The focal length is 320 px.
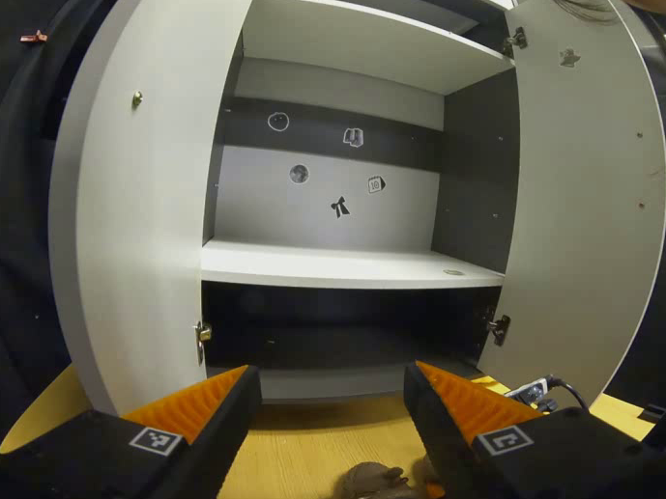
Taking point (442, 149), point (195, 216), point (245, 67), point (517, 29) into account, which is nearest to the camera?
point (195, 216)

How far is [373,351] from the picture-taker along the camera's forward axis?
54.4cm

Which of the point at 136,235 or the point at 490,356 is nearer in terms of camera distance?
the point at 136,235

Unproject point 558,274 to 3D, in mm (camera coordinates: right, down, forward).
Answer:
(318, 48, 354)

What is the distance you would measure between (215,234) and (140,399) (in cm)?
50.6

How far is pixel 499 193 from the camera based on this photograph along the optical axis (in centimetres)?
49.6

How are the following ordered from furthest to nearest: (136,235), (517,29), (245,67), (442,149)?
(442,149)
(245,67)
(517,29)
(136,235)

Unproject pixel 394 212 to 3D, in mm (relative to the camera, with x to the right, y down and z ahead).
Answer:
(142, -94, 691)

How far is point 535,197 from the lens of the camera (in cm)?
40.0

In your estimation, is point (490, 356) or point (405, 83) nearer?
point (490, 356)

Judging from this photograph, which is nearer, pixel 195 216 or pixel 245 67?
pixel 195 216

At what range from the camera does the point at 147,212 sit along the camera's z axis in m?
0.162

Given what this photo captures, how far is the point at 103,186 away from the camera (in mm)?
103

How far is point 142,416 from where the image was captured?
0.281 feet

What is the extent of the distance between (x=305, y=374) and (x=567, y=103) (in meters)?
0.619

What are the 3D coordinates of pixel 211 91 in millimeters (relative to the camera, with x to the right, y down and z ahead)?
(-126, -182, 260)

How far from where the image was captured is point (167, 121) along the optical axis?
164 millimetres

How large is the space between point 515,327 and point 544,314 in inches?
2.58

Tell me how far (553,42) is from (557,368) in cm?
57.6

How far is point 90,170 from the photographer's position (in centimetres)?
8.9

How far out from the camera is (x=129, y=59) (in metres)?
0.088

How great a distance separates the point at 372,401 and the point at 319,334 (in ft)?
0.631

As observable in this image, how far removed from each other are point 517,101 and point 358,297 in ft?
1.872
